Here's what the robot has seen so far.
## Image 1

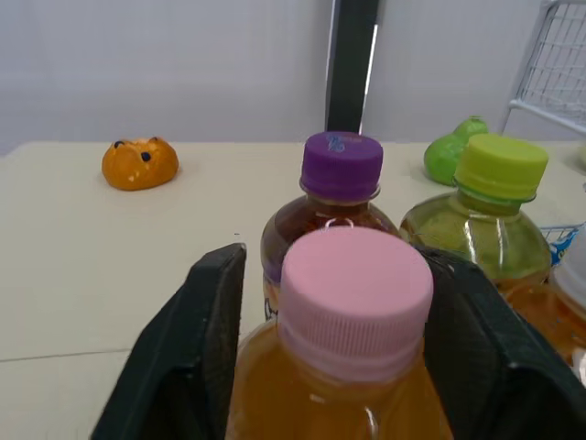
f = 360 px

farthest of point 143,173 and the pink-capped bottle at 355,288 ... point 143,173
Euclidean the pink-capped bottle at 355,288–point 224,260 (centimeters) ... 3.3
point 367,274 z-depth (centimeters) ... 6.8
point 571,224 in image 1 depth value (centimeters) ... 39.9
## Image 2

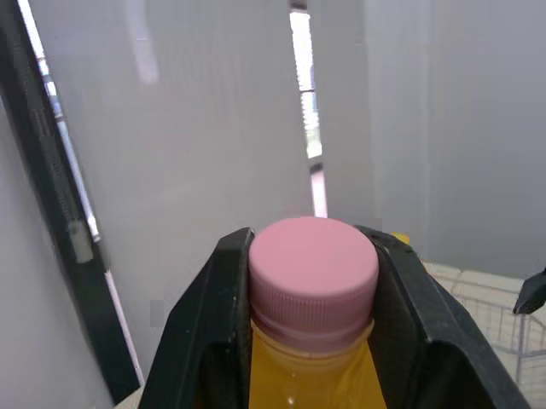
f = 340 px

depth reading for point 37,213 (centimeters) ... 48.2
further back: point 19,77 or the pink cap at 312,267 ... point 19,77
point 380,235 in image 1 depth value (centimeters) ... 7.7
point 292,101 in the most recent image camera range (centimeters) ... 86.6
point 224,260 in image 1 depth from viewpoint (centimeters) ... 8.3
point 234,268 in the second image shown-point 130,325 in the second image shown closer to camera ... point 234,268 in the second image shown
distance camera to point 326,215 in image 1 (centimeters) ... 13.2
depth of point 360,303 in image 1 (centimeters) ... 6.1
